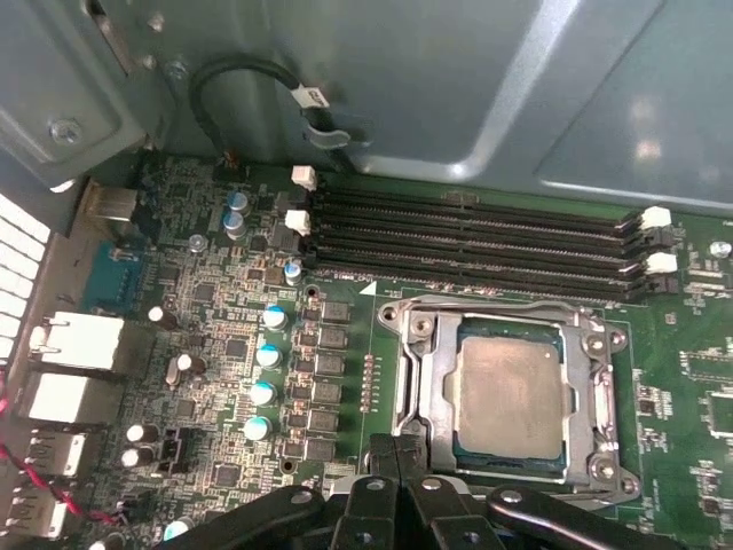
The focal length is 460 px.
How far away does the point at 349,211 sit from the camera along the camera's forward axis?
0.194 m

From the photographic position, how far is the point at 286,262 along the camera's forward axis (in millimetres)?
187

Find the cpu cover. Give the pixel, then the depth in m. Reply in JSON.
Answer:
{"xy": [426, 384], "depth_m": 0.170}

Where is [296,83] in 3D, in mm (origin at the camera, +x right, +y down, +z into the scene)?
(-24, -68, 157)

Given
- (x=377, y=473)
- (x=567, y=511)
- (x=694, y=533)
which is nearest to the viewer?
(x=567, y=511)

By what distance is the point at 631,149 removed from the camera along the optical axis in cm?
17.3

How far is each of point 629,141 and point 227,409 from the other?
180 mm

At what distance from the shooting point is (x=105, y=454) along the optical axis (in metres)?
0.159

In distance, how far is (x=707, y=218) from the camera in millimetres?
207

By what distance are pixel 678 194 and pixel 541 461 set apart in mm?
131

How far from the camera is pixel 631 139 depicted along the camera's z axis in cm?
16.7

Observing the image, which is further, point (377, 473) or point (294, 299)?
point (294, 299)

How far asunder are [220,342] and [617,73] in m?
0.165

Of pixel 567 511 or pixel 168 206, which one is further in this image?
pixel 168 206

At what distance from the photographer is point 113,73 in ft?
0.416

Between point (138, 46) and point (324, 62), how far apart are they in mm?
57

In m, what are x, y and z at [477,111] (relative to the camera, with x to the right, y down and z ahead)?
(0.041, -0.061, 0.165)

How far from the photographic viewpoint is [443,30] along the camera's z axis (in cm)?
13.4
